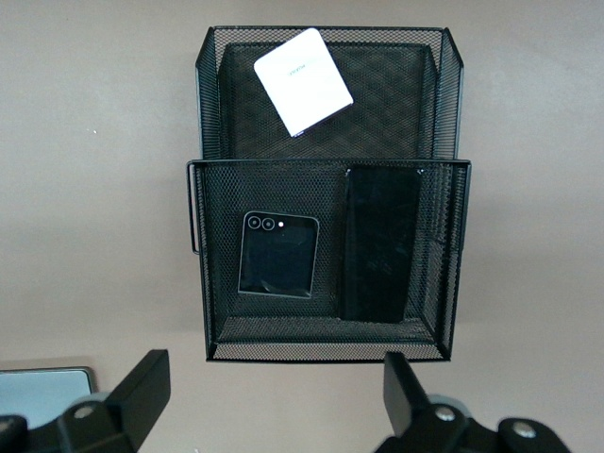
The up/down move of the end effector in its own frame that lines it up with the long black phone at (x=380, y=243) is 22 mm up.
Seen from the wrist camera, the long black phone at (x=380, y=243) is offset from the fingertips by 86 mm right.
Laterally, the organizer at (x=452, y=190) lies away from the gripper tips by 155 mm right.
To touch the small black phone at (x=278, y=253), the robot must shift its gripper 12 mm left, 13 mm up and 195 mm forward.
